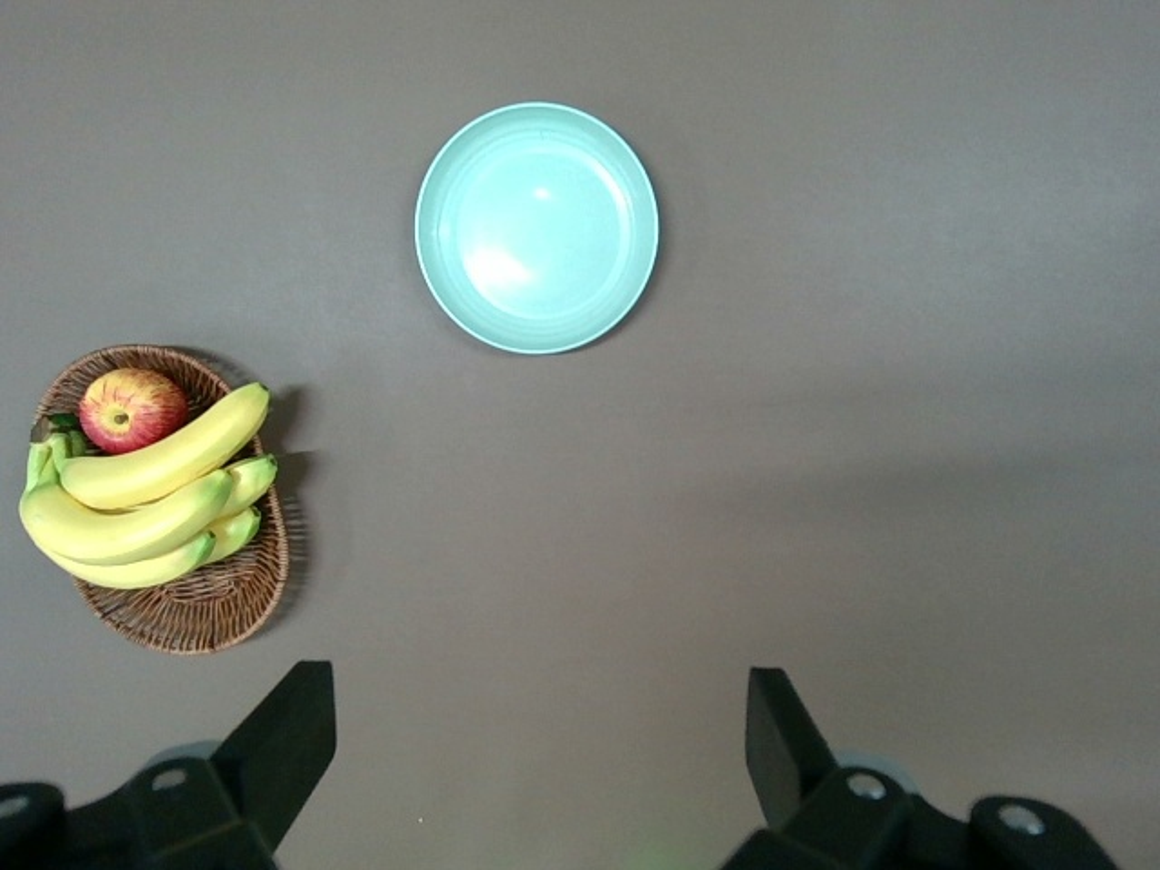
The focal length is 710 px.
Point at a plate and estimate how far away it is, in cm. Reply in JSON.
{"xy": [537, 225], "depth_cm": 58.6}
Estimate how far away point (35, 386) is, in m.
0.627
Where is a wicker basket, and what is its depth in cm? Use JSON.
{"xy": [207, 611], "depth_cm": 64.4}
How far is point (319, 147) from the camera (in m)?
0.586
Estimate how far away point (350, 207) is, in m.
0.593
